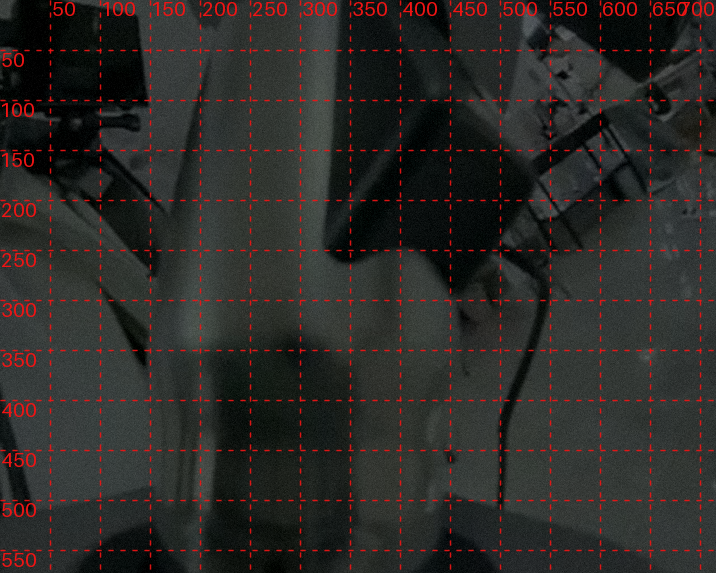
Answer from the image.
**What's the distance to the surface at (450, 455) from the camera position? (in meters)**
Approximately 1.441 metres

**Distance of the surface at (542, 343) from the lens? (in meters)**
Approximately 1.815 metres

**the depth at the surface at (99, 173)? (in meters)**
Approximately 0.267 metres

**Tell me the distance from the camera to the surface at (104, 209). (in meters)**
Approximately 0.271 metres

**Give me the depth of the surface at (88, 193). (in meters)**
Approximately 0.256 metres

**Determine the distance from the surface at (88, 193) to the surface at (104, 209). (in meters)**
Approximately 0.022 metres

